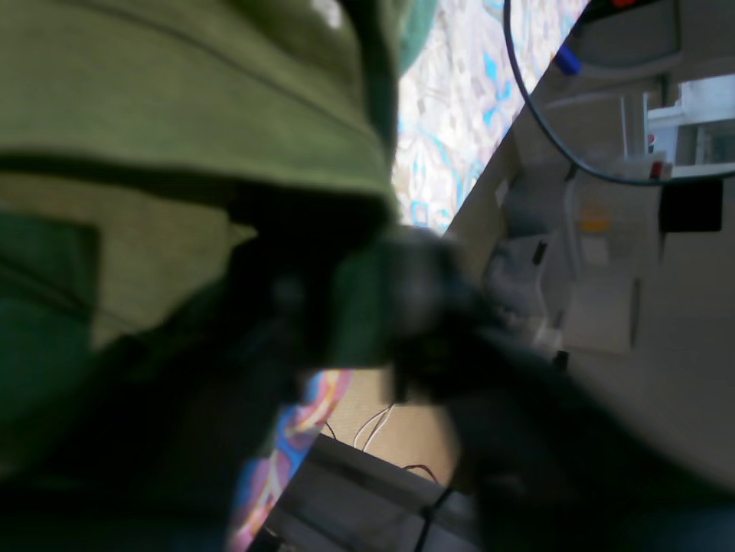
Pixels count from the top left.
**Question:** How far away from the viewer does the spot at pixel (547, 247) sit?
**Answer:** about 2.1 metres

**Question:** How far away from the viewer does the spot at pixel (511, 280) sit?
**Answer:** about 2.1 metres

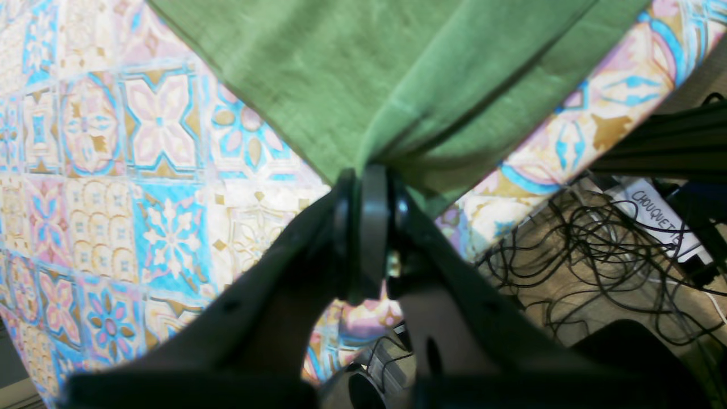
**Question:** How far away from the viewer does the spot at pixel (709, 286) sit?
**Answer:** about 0.6 metres

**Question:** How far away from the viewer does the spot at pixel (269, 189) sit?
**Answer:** about 0.2 metres

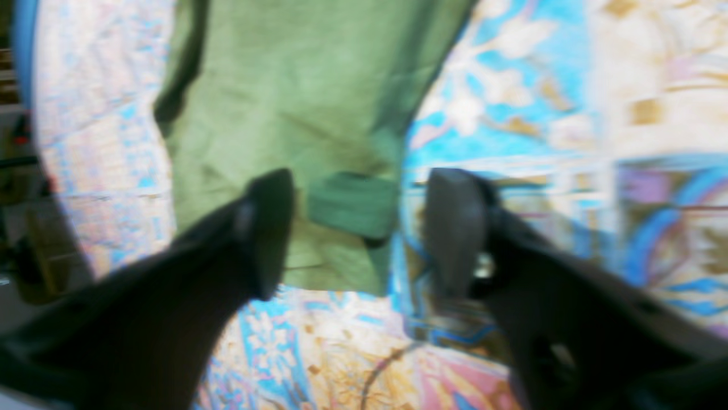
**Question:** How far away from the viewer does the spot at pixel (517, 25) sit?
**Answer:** about 0.1 metres

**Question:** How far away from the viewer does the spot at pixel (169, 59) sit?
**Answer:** about 0.2 metres

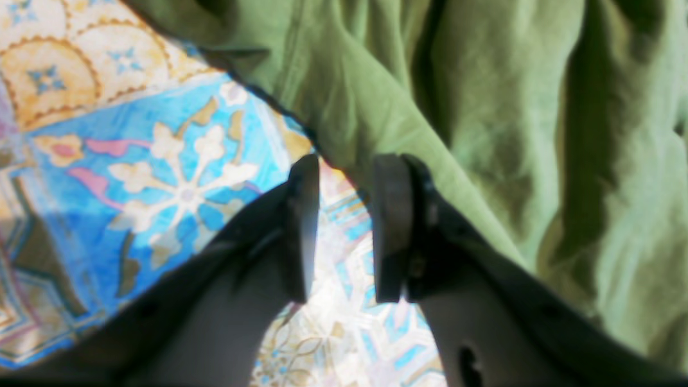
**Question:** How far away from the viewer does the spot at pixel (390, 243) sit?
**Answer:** about 0.1 metres

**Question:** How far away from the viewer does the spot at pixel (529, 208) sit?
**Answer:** about 0.2 metres

